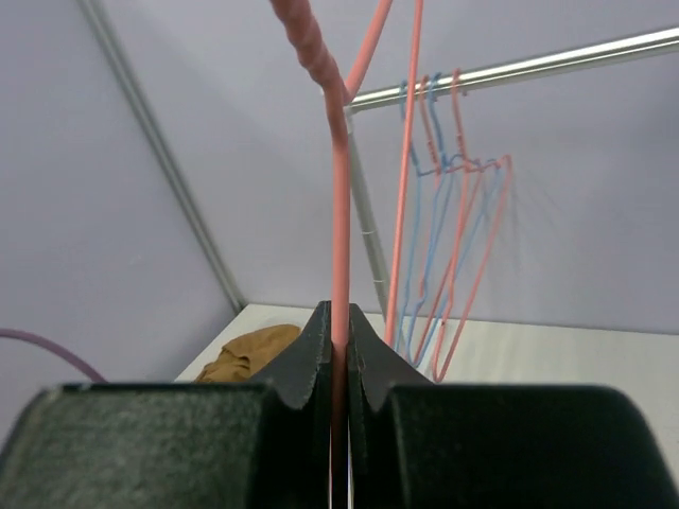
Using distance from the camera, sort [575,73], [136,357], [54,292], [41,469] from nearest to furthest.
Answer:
[41,469] → [575,73] → [54,292] → [136,357]

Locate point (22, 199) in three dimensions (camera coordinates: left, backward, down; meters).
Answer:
(0.584, -0.747, -0.108)

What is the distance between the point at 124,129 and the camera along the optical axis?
0.903 m

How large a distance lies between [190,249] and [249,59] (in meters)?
0.511

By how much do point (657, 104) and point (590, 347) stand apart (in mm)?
399

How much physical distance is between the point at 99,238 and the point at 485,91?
793 mm

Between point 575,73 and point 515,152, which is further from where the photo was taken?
point 515,152

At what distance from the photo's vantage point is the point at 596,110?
1.841 feet

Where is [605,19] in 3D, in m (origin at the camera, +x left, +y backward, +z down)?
(-0.319, -0.501, -0.292)

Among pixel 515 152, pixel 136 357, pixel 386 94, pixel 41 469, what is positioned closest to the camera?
pixel 41 469

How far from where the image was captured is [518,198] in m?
0.677

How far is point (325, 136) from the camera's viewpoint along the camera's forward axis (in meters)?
0.771

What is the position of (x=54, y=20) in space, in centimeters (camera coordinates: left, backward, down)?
(54.9, -78.1, -45.3)

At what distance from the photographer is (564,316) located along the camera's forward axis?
0.761m

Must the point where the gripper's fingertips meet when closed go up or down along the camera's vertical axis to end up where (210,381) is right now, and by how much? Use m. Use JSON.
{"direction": "down", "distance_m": 0.176}

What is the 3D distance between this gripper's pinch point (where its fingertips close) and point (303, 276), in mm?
872

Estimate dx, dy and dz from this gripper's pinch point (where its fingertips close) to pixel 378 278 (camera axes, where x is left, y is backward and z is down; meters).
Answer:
(-0.052, -0.454, 0.009)

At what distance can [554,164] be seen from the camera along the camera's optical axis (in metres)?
0.624

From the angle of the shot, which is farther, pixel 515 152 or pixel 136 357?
pixel 136 357

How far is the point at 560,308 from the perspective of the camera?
29.69 inches

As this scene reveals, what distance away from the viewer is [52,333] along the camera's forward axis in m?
0.793

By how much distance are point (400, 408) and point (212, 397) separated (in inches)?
0.60

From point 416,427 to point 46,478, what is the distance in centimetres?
2.7

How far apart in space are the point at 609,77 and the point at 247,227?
0.763 metres

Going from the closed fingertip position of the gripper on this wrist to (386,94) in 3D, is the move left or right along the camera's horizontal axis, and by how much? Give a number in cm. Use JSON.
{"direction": "right", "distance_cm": 4.9}

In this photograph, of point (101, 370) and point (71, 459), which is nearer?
point (71, 459)

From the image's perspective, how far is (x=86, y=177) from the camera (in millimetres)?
839
